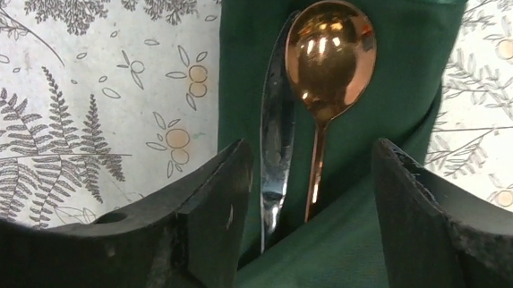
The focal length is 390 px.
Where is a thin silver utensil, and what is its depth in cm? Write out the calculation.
Location: (277, 117)
Edge pixels: (261, 131), (294, 132)
Apparent span = √((294 − 261)² + (132 − 131)²) = 33 px
Physical span ≈ 1.6 cm
Depth = focal length × physical span / apparent span = 390 × 1.6 / 33 = 18.9 cm
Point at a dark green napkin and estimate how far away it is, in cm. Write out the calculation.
Location: (319, 272)
Edge pixels: (219, 128), (430, 131)
Apparent span = √((430 − 219)² + (131 − 128)²) = 211 px
Physical span ≈ 10.4 cm
Depth = focal length × physical span / apparent span = 390 × 10.4 / 211 = 19.2 cm
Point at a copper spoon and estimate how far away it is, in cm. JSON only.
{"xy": [332, 38], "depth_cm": 16.5}
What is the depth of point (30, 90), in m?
0.202
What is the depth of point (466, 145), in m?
0.194
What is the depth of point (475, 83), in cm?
18.7
